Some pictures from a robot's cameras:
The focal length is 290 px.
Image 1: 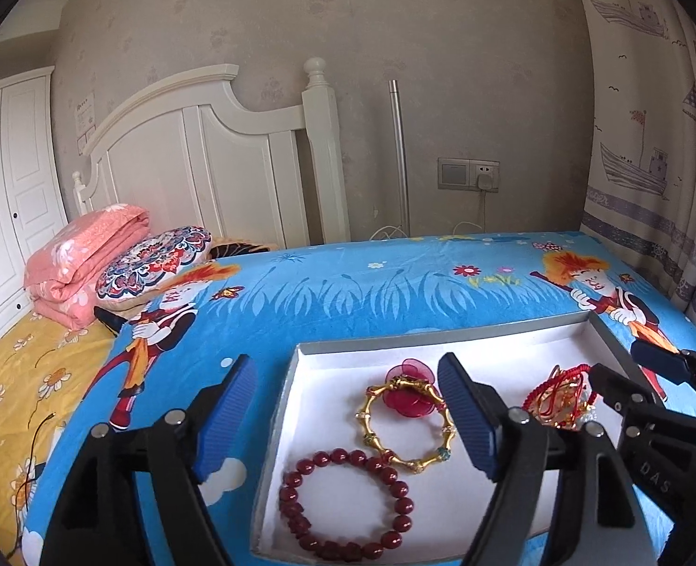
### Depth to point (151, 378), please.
Looks like 24.4 cm.

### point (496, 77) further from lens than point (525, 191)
no

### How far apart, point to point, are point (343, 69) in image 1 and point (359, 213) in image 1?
Approximately 42.6 cm.

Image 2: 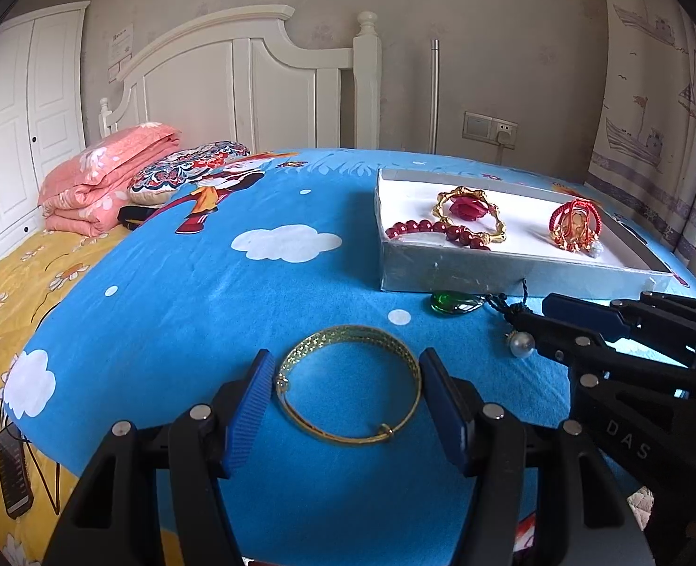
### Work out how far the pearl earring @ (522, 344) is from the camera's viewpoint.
Estimated at 12.4 cm.

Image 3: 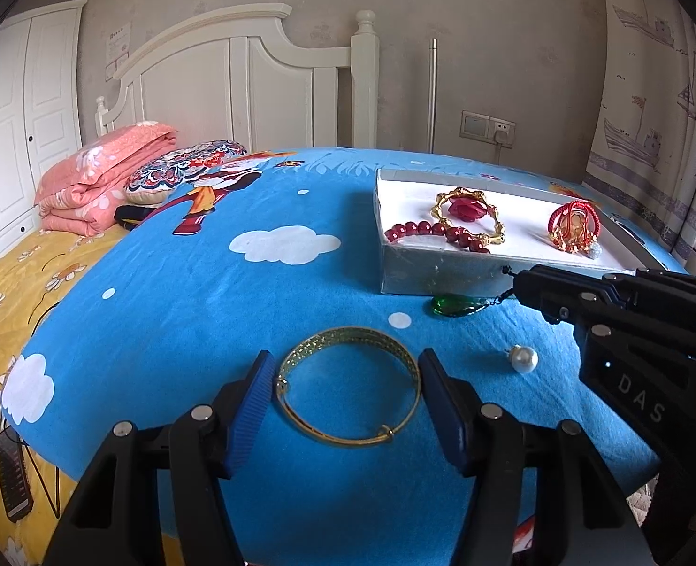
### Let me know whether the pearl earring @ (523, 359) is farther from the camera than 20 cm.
no

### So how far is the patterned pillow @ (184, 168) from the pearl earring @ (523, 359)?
The distance is about 72.5 cm.

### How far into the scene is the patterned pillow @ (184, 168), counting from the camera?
The patterned pillow @ (184, 168) sits about 57.2 cm away.

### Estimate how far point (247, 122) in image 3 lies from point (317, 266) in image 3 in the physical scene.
Best guess: 92.9 cm.

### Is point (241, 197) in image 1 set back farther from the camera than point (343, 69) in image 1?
yes

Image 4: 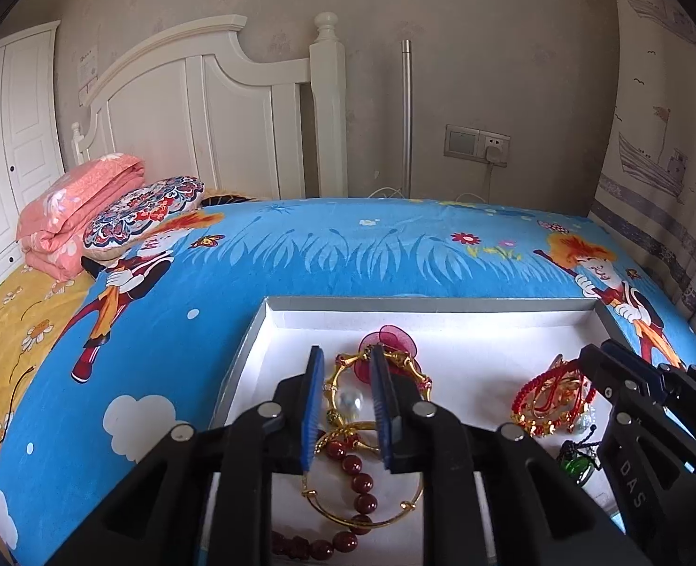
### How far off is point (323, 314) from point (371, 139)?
I get 64.4 cm.

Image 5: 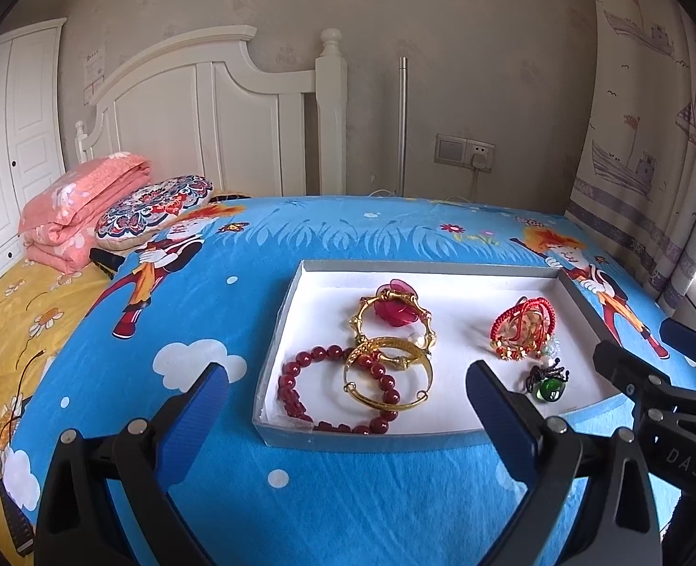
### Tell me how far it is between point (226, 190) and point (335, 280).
The distance is about 83.0 cm.

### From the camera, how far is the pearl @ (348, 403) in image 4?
About 16.4 cm from the camera.

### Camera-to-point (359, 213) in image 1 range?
I'd say 82.9 cm.

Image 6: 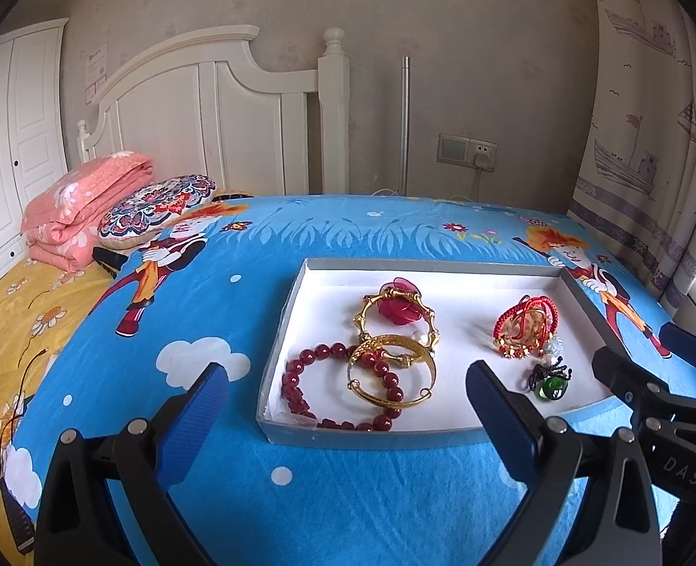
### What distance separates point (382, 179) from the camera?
The camera is 83.3 cm from point (382, 179).

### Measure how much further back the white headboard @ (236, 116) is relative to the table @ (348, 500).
Looks like 64.0 cm.

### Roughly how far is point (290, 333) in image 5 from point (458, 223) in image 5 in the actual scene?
Around 33.8 cm, point to point.

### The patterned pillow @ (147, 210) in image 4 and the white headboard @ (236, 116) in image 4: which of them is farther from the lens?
The farther one is the white headboard.

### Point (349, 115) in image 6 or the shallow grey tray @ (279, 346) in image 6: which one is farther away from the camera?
Point (349, 115) in image 6 is more distant.

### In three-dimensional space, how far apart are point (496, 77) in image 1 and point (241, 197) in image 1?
Best guess: 82.5 cm.

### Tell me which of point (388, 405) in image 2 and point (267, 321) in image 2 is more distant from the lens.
Point (267, 321) in image 2 is further.

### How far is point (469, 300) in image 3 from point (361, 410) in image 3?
Estimated: 9.2 cm.

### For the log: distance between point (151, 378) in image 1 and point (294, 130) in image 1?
Somewhere around 69.8 cm.

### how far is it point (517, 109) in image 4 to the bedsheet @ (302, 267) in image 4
approx 68.3 cm

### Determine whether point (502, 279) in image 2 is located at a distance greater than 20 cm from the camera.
no

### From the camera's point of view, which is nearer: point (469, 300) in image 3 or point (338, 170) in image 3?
That's point (469, 300) in image 3.

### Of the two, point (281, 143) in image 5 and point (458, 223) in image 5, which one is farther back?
It would be point (281, 143) in image 5.

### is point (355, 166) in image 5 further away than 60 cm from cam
yes

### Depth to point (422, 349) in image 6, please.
Its depth is about 20.0 cm.

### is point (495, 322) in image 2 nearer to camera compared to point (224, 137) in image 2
yes

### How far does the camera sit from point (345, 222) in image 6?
Roughly 41.7 cm.

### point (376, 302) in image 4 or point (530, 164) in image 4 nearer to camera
Looks like point (376, 302) in image 4.

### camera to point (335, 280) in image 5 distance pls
Roughly 27.8 cm from the viewpoint.

